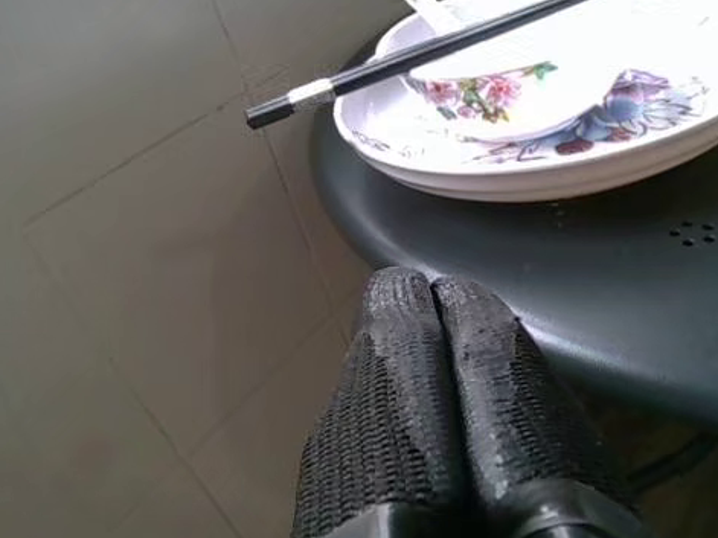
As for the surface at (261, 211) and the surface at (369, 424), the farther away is the surface at (261, 211).
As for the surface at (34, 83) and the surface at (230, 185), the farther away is the surface at (230, 185).
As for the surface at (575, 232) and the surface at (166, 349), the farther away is the surface at (166, 349).
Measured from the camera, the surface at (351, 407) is seven centimetres away.
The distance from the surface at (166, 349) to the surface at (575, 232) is thirty-five centimetres.
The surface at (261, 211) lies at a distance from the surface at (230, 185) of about four centimetres.
